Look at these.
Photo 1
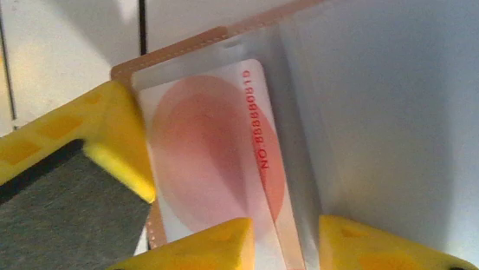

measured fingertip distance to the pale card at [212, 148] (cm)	3
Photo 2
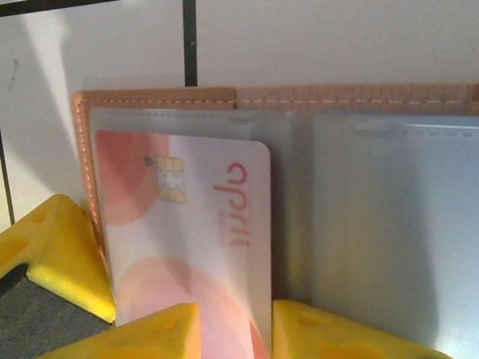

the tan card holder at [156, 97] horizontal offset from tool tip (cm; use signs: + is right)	-2
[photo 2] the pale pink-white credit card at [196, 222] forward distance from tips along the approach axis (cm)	1
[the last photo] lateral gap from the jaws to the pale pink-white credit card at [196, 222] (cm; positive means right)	-1
